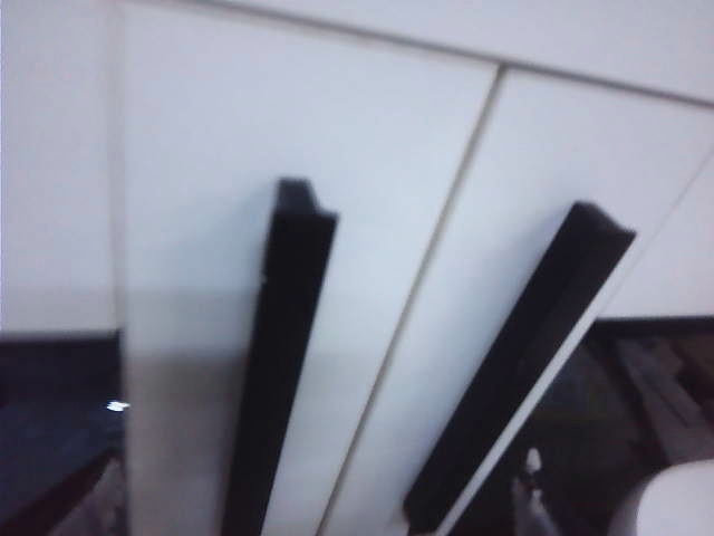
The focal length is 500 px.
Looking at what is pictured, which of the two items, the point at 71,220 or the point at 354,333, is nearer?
the point at 71,220

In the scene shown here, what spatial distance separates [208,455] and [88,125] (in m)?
0.105

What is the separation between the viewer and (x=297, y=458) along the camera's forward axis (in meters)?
0.173

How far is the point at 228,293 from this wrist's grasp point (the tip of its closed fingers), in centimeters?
4.7

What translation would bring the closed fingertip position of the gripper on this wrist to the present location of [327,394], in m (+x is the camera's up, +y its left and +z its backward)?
(-0.001, 0.003, -0.061)

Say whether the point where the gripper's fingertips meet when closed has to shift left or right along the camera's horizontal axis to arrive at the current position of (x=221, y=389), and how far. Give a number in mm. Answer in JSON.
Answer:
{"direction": "left", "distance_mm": 30}

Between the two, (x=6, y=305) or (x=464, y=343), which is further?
(x=464, y=343)

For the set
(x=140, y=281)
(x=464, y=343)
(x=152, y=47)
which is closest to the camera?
(x=152, y=47)

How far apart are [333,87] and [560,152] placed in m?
0.059

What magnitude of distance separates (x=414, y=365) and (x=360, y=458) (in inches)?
1.94

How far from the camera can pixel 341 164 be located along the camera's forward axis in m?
0.108

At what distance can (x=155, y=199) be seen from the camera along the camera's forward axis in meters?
0.101

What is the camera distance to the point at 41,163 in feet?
0.301

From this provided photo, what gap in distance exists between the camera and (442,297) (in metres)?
0.142

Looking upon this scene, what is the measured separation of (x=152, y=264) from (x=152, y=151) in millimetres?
26

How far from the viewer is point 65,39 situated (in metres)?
0.081

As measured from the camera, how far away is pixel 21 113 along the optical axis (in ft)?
0.282

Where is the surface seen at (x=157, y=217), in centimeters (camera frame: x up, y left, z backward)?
(1.1, 4.2, -10.3)

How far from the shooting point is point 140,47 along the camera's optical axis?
0.085 metres

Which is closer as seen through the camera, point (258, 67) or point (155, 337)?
point (258, 67)

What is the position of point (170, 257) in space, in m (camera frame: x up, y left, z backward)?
(0.003, 0.042, -0.109)

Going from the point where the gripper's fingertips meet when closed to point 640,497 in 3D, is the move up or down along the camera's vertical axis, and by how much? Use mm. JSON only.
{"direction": "down", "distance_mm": 35}

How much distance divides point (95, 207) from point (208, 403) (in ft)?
0.215

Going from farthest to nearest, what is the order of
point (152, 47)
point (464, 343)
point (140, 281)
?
point (464, 343), point (140, 281), point (152, 47)

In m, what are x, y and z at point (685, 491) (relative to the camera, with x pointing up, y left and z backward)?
(-0.074, -0.107, -0.170)

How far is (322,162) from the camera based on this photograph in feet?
0.349

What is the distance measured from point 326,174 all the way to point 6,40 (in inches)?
2.30
